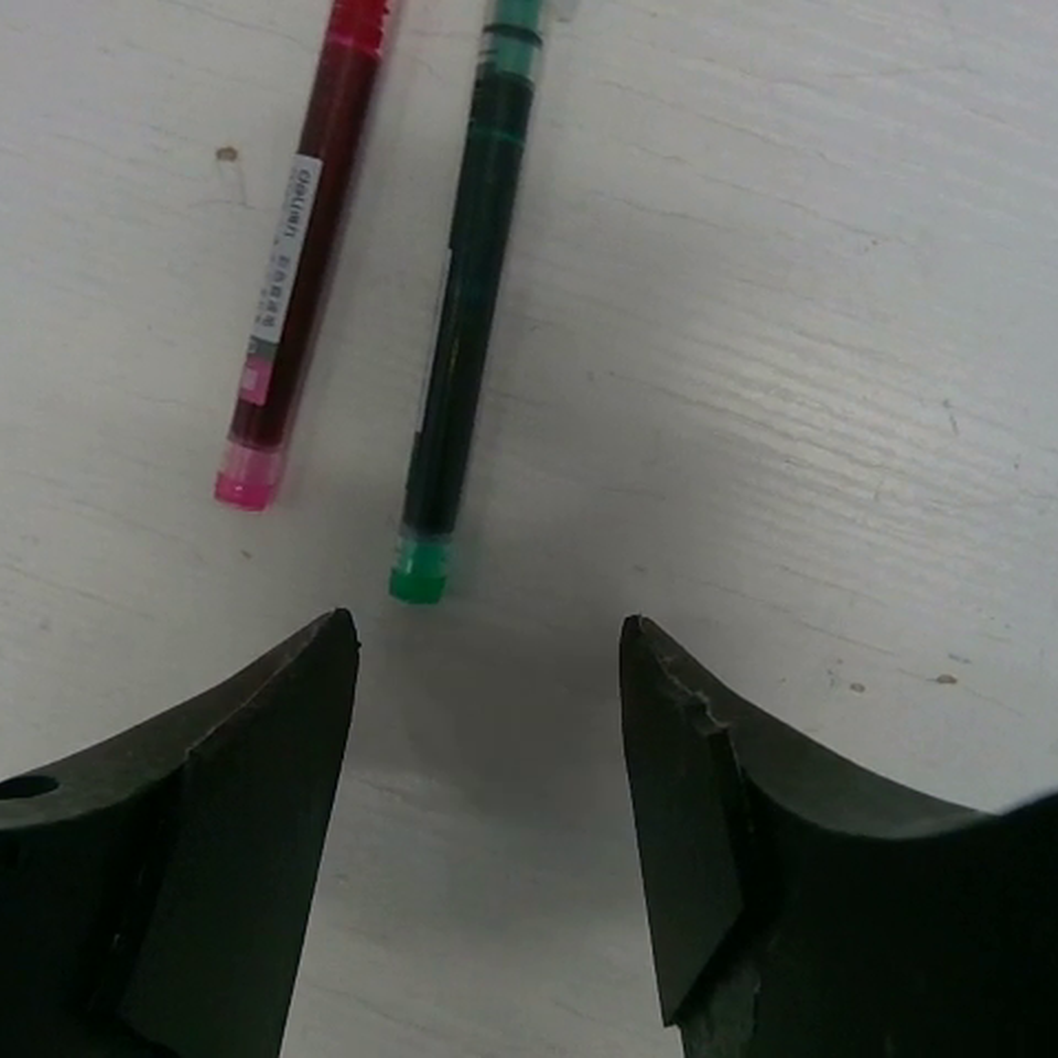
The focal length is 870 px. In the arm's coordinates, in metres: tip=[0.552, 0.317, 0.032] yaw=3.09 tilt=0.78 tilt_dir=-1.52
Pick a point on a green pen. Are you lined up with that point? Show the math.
Green pen: pixel (512, 42)
Where the gripper would land if it went straight down: (488, 631)
Offset right in the picture ≈ 0.005 m
Offset up in the picture ≈ 0.094 m
Picture right, in the arm's axes = (cos(yaw), sin(yaw)) = (cos(3.09), sin(3.09)) = (-0.999, 0.052)
Picture up, in the arm's axes = (-sin(yaw), cos(yaw)) = (-0.052, -0.999)
Move = offset right × picture right + offset up × picture up = 0.005 × (-0.999, 0.052) + 0.094 × (-0.052, -0.999) = (-0.010, -0.094) m
Target = tip + move = (0.552, 0.317) + (-0.010, -0.094) = (0.542, 0.223) m
Length of the move = √((-0.010)² + (-0.094)²) = 0.095 m
Lined up (within 0.02 m)? 0.095 ≥ 0.02, so no
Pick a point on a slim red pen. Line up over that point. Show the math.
Slim red pen: pixel (322, 175)
Where the gripper would land if it went straight down: (488, 631)
Offset right in the picture ≈ -0.025 m
Offset up in the picture ≈ 0.076 m
Picture right, in the arm's axes = (cos(yaw), sin(yaw)) = (cos(3.09), sin(3.09)) = (-0.999, 0.052)
Picture up, in the arm's axes = (-sin(yaw), cos(yaw)) = (-0.052, -0.999)
Move = offset right × picture right + offset up × picture up = -0.025 × (-0.999, 0.052) + 0.076 × (-0.052, -0.999) = (0.021, -0.077) m
Target = tip + move = (0.552, 0.317) + (0.021, -0.077) = (0.573, 0.240) m
Length of the move = √(0.021² + (-0.077)²) = 0.080 m
Lined up to begin with (within 0.02 m)? 0.080 ≥ 0.02, so no
